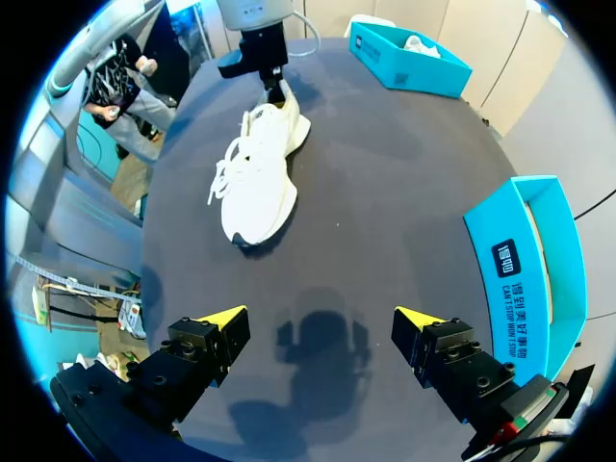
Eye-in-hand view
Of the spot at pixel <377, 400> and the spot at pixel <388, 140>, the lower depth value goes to the spot at pixel <377, 400>.
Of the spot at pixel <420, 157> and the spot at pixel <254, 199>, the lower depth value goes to the spot at pixel <254, 199>.
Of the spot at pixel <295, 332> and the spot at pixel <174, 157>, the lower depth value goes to the spot at pixel <295, 332>.
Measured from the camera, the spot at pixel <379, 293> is 280 millimetres away.
